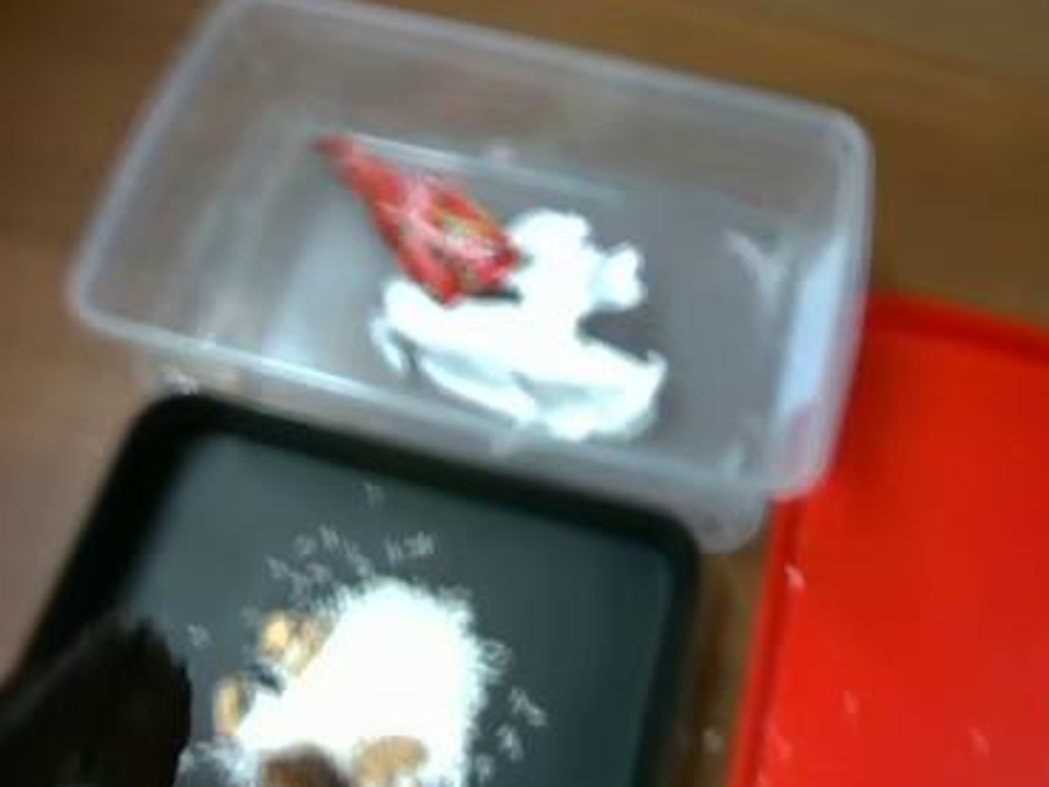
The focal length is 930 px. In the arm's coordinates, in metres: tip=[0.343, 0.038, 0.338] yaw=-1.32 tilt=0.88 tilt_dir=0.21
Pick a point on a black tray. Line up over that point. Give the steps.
Black tray: at (572, 566)
Where the gripper would land: (580, 737)
Offset right in the picture ≈ -0.007 m
Offset up in the picture ≈ 0.075 m
Picture right, in the arm's axes = (cos(yaw), sin(yaw)) = (cos(-1.32), sin(-1.32)) = (0.248, -0.969)
Picture up, in the arm's axes = (-sin(yaw), cos(yaw)) = (0.969, 0.248)
Move = offset right · picture right + offset up · picture up = -0.007 · (0.248, -0.969) + 0.075 · (0.969, 0.248) = (0.071, 0.025) m
Goal = tip + move = (0.343, 0.038) + (0.071, 0.025) = (0.414, 0.063) m
Length of the move = √(0.071² + 0.025²) = 0.075 m
Lined up before moving (within 0.02 m)? 0.075 ≥ 0.02, so no
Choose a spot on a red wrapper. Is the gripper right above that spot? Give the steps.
Red wrapper: at (444, 237)
Where the gripper would land: (580, 737)
Offset right in the picture ≈ -0.077 m
Offset up in the picture ≈ 0.235 m
Picture right, in the arm's axes = (cos(yaw), sin(yaw)) = (cos(-1.32), sin(-1.32)) = (0.248, -0.969)
Picture up, in the arm's axes = (-sin(yaw), cos(yaw)) = (0.969, 0.248)
Move = offset right · picture right + offset up · picture up = -0.077 · (0.248, -0.969) + 0.235 · (0.969, 0.248) = (0.209, 0.133) m
Goal = tip + move = (0.343, 0.038) + (0.209, 0.133) = (0.552, 0.171) m
Length of the move = √(0.209² + 0.133²) = 0.248 m
Lined up (within 0.02 m)? 0.248 ≥ 0.02, so no
